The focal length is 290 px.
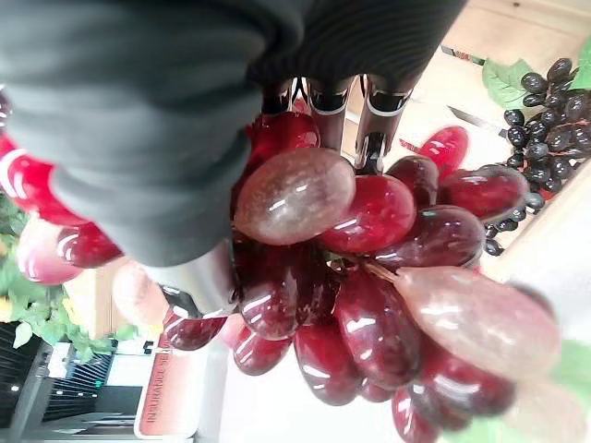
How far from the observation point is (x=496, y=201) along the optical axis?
0.102 m

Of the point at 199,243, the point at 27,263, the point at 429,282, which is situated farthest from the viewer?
the point at 27,263

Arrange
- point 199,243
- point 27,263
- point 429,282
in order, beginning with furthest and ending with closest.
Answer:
point 27,263 > point 429,282 > point 199,243

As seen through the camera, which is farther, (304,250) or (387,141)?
(387,141)

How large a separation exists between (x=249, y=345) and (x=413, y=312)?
6.1cm

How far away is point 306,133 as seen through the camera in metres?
0.100

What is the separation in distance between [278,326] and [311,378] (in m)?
0.028

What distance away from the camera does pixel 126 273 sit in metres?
0.121

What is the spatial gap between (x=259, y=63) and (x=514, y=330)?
92 millimetres

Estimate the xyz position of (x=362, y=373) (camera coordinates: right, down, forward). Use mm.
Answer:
(27, 45, 97)

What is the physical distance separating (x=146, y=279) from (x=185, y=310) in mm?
45

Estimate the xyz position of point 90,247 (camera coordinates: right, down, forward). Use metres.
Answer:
(-0.062, 0.004, 0.095)

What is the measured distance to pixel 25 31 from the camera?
0.117 feet

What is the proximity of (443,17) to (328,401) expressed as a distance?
0.364 feet

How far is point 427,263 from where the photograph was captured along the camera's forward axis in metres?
0.088

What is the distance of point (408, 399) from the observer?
0.325 ft

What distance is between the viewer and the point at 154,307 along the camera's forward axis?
0.120 metres

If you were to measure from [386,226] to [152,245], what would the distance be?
0.197 feet

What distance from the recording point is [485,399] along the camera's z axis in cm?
8.3

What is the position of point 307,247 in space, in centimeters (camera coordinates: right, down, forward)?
(0.8, 0.4, 9.2)

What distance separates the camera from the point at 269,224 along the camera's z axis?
0.080 m

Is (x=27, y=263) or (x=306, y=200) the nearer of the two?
(x=306, y=200)

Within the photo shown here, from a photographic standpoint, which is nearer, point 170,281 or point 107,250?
point 170,281
